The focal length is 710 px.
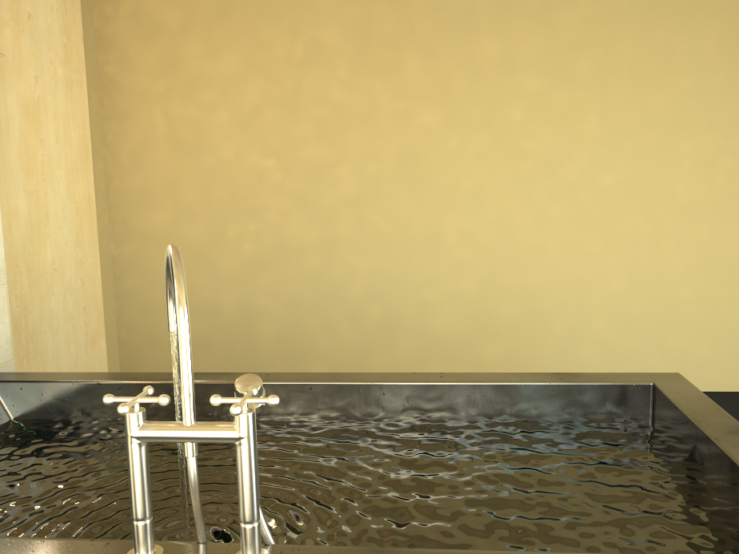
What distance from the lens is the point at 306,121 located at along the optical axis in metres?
4.24

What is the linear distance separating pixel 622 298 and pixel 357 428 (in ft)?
9.08

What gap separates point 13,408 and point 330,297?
96.8 inches

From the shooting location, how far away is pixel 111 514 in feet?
4.79

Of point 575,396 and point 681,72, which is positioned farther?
point 681,72

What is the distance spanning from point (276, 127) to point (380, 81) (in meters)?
0.68

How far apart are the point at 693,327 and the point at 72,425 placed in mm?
3502

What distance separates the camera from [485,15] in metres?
4.06

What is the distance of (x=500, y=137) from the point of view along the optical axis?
4144mm

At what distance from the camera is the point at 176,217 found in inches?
174

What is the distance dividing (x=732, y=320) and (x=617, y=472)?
9.86 feet

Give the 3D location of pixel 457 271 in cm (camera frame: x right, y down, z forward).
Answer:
(53, -3, 428)

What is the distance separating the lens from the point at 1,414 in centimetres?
204

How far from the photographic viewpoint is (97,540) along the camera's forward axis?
3.66 feet

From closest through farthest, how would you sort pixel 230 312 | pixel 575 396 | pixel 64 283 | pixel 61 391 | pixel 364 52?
pixel 575 396
pixel 61 391
pixel 64 283
pixel 364 52
pixel 230 312

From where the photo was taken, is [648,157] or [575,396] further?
[648,157]

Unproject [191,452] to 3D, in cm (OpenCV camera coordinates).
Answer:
(-26, 25, 102)

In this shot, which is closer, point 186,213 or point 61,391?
point 61,391

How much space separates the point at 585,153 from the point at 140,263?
2795mm

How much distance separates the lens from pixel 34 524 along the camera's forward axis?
1.42 meters

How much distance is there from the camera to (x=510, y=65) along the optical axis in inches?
161

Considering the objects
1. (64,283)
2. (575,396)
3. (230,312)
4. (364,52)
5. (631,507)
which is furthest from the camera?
(230,312)

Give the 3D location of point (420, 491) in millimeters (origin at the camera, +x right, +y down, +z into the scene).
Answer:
(109, 460, 1533)
